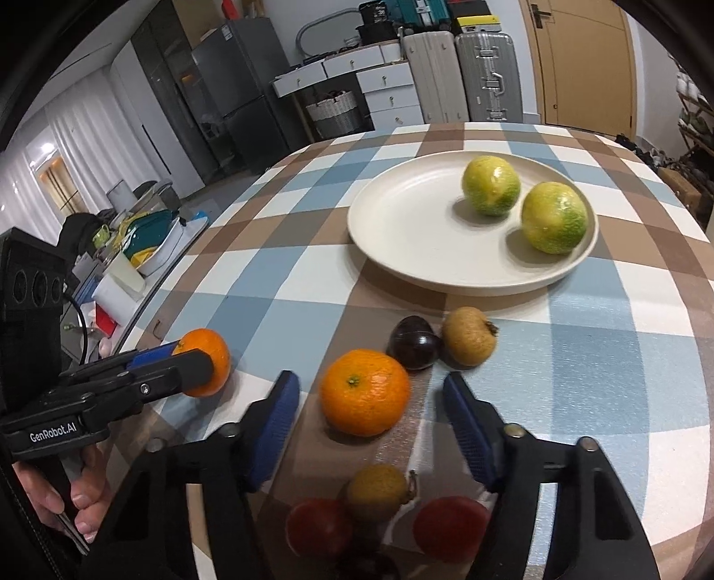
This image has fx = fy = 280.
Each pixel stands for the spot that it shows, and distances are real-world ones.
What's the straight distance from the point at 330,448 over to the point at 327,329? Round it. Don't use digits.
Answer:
eight centimetres
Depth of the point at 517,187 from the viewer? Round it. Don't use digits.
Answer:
nineteen centimetres
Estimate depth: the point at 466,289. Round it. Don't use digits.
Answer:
fifteen centimetres
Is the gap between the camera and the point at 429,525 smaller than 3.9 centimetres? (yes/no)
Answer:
no
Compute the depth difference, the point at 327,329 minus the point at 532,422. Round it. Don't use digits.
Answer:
eight centimetres
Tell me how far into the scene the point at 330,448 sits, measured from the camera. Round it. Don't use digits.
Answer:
fourteen centimetres
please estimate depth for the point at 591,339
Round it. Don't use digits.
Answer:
thirteen centimetres
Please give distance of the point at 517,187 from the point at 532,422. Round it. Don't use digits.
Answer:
eighteen centimetres
